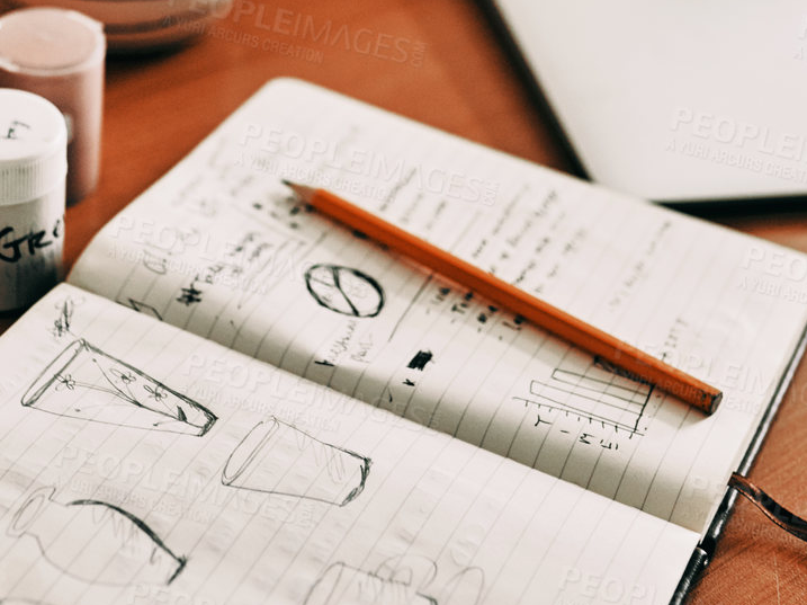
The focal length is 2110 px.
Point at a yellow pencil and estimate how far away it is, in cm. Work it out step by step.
Location: (512, 297)
Edges: (286, 185), (715, 403)
Size in the image = sqrt((715 - 286)^2 + (403 - 185)^2) = 481 px
Real size: about 14.5 cm
Depth = focal length * real size / size in the image = 2110 * 14.5 / 481 = 63.6 cm
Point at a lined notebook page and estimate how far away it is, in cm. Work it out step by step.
Location: (451, 337)
Edges: (135, 202), (779, 383)
Size in the image = sqrt((779 - 135)^2 + (383 - 202)^2) = 669 px
Real size: about 20.6 cm
Depth = focal length * real size / size in the image = 2110 * 20.6 / 669 = 65.0 cm
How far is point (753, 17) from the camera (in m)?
0.806
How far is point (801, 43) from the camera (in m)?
0.794
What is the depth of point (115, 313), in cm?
62.7
